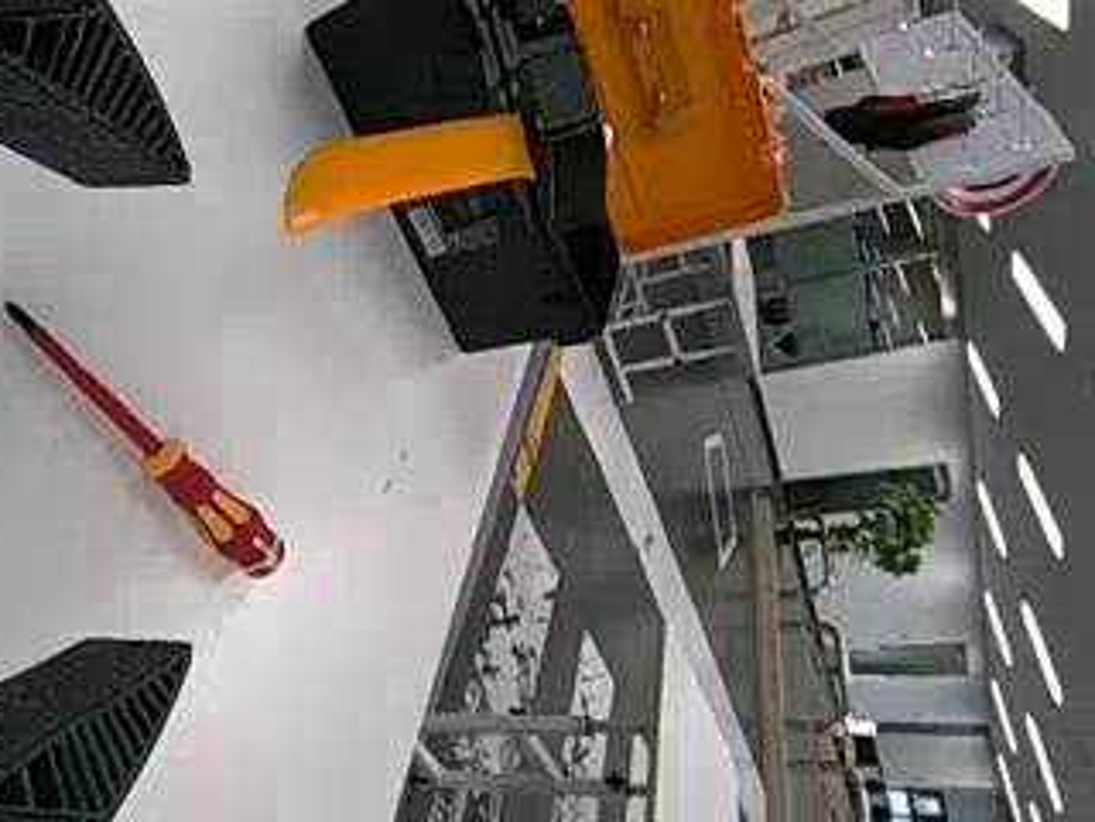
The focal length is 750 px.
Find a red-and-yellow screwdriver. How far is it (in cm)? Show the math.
Position in the image: (234, 529)
Edge pixels: (9, 302), (273, 566)
Size in pixels = √((273 − 9)² + (566 − 302)²) = 373 px
True size ≈ 19.1 cm
Depth = focal length × true size ÷ size in pixels = 750 × 19.1 ÷ 373 = 38.4 cm
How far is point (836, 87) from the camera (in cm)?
348.1
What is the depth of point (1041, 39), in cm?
533.0
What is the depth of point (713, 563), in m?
5.566
